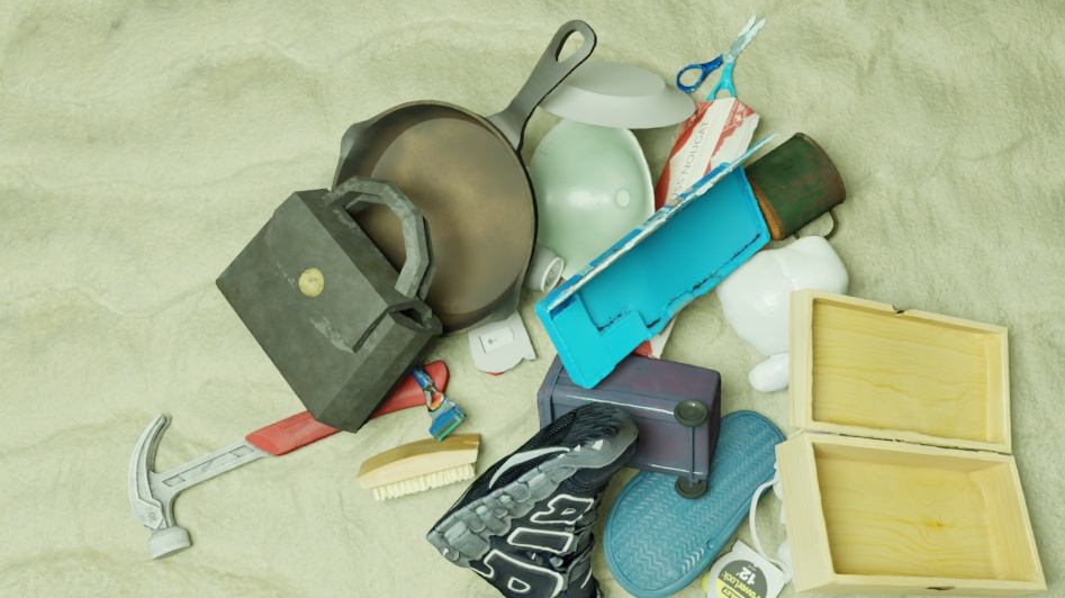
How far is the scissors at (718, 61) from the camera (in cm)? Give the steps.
Opposite edges: (676, 87), (766, 20)
Real size parallel to the image plane ≈ 12.1 cm
Size in the image = √((766 - 676)² + (87 - 20)²) = 112 px
Focal length ≈ 1030 px
Distance = focal length · real size / size in the image = 1030 · 12.1 / 112 = 111.3 cm
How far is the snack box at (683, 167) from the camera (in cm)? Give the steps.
Opposite edges: (741, 101), (635, 353)
Real size parallel to the image plane ≈ 27.3 cm
Size in the image = √((741 - 635)² + (353 - 101)²) = 273 px
Distance = focal length · real size / size in the image = 1030 · 27.3 / 273 = 103.0 cm
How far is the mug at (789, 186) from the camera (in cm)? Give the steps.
Opposite edges: (760, 210), (833, 163)
Real size parallel to the image plane ≈ 8.8 cm
Size in the image = √((833 - 760)² + (210 - 163)²) = 87 px
Distance = focal length · real size / size in the image = 1030 · 8.8 / 87 = 104.2 cm
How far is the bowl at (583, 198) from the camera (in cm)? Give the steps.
Opposite edges: (568, 119), (568, 277)
Real size parallel to the image plane ≈ 15.9 cm
Size in the image = 277 - 119 = 158 px
Distance = focal length · real size / size in the image = 1030 · 15.9 / 158 = 103.7 cm
